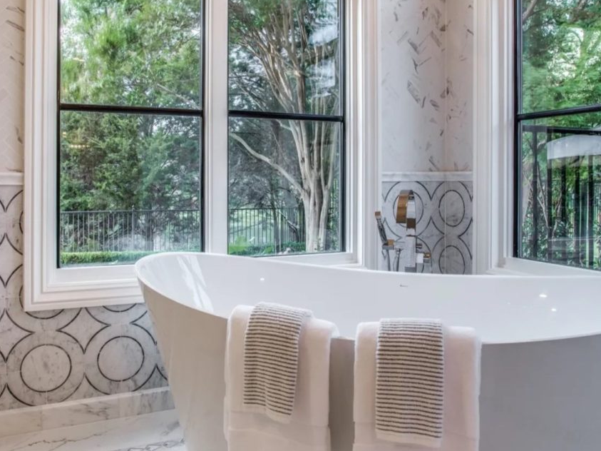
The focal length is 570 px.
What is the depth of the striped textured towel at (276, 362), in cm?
136.6
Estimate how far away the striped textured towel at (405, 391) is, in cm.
121.9
